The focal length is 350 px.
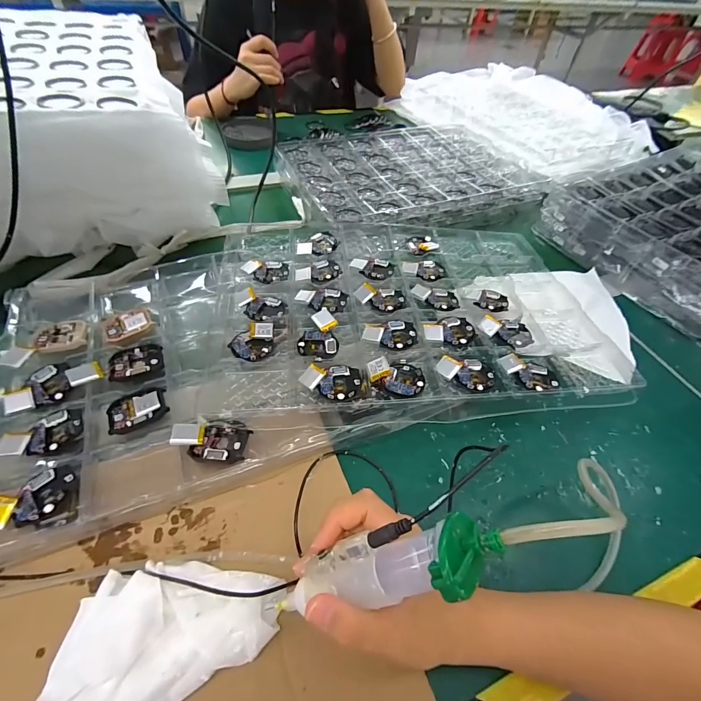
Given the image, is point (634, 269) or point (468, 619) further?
point (634, 269)

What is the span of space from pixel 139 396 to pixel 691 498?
1.800 feet

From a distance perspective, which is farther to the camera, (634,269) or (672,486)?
(634,269)

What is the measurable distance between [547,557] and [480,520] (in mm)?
57

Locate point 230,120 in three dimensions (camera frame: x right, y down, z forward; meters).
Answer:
(-0.281, -0.540, 0.823)

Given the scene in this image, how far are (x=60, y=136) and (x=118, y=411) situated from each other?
12.89 inches

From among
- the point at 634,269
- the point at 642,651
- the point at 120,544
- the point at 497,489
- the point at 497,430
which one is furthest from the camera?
the point at 634,269

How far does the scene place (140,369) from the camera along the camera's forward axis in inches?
14.21

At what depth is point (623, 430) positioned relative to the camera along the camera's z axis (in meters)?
0.384

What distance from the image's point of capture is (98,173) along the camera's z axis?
0.432 m

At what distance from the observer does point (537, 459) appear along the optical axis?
0.355 meters

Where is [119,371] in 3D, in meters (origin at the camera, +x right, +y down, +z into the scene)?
(-0.235, 0.021, 0.358)

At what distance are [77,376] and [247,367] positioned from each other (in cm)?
16.0

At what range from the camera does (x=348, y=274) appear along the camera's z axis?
449mm

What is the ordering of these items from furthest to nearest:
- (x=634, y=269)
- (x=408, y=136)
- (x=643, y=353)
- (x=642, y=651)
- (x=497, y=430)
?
1. (x=408, y=136)
2. (x=634, y=269)
3. (x=643, y=353)
4. (x=497, y=430)
5. (x=642, y=651)

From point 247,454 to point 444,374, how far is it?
0.668 ft

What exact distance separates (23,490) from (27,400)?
0.307 ft

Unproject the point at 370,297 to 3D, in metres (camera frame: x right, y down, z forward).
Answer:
(0.024, -0.063, 0.420)

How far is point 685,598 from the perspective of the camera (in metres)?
0.284

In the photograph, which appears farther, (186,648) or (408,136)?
(408,136)

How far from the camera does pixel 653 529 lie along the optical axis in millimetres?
319

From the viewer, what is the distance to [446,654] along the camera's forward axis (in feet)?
0.692

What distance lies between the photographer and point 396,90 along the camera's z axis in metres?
0.921
